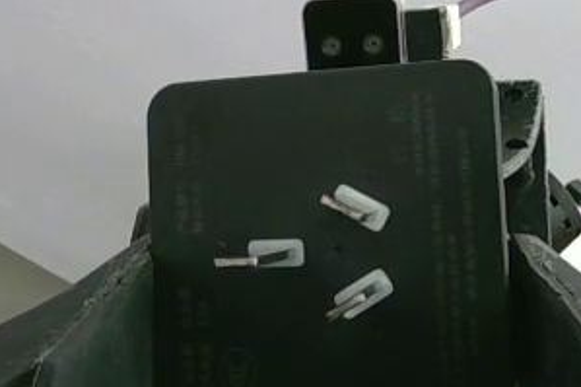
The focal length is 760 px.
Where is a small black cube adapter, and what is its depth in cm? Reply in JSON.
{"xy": [247, 152], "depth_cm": 12.6}
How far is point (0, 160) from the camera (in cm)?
78.2
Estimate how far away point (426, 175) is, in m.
0.122
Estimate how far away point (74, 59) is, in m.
0.751
